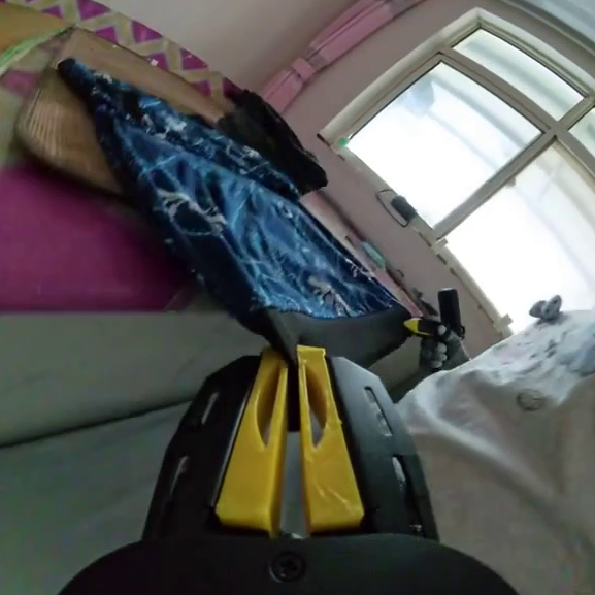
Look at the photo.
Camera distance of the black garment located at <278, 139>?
Approx. 850 millimeters

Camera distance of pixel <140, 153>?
Approx. 274 millimeters

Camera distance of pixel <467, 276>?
Approx. 1405 millimeters

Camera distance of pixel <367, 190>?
Approx. 1651 millimeters

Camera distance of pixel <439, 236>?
Approx. 1521 millimeters

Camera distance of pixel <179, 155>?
Approx. 359 millimeters

